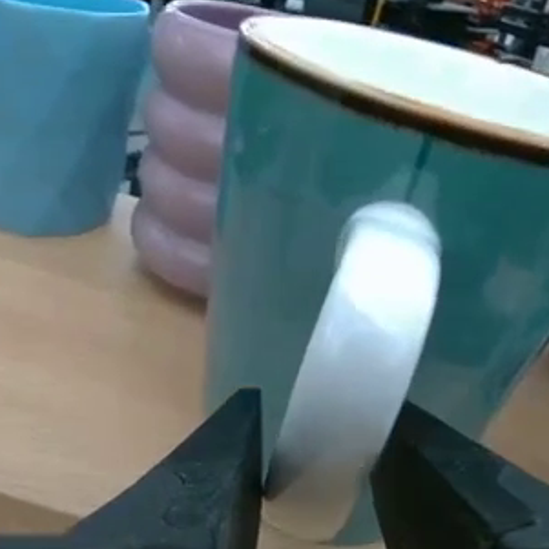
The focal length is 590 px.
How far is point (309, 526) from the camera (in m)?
0.089
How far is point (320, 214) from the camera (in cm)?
10.0
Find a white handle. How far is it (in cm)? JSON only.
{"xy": [367, 340], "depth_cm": 7.6}
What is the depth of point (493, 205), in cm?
9.1
